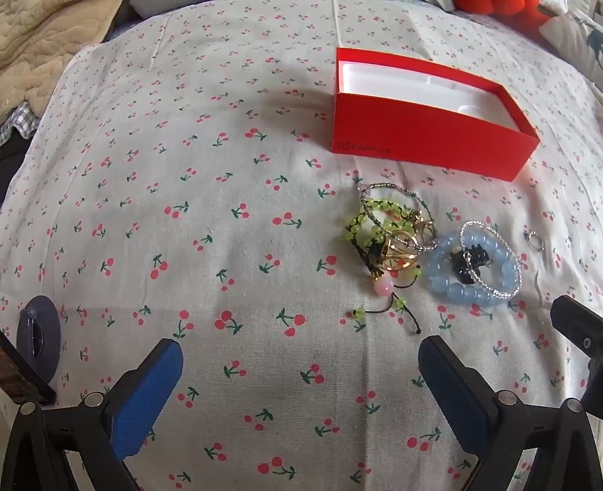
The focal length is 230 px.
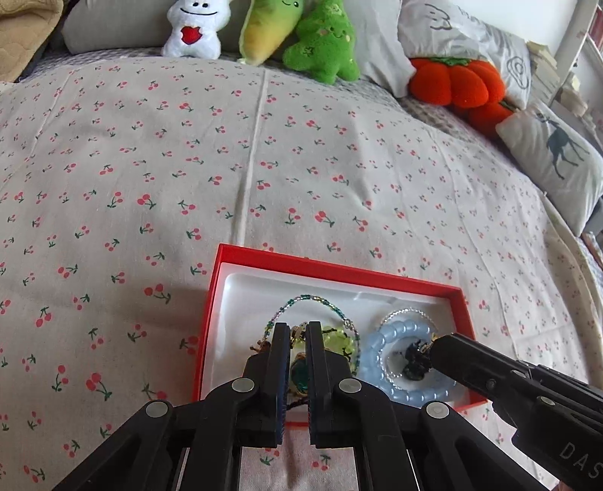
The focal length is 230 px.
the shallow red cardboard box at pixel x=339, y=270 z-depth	16.7 cm
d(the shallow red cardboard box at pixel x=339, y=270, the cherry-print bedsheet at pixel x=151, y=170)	19.9 cm
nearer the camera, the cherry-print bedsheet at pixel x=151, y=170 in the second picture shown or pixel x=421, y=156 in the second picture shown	the cherry-print bedsheet at pixel x=151, y=170 in the second picture shown
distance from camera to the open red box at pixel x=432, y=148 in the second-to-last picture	19.1 cm
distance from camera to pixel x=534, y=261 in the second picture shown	34.8 cm
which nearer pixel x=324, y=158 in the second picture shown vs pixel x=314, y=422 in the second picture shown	pixel x=314, y=422 in the second picture shown
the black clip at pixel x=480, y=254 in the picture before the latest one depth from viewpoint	15.9 cm
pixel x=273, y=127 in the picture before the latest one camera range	21.8 cm
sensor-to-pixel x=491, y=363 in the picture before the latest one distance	12.8 cm
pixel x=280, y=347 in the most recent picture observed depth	9.8 cm
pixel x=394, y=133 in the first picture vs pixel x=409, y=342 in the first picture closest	pixel x=409, y=342 in the first picture
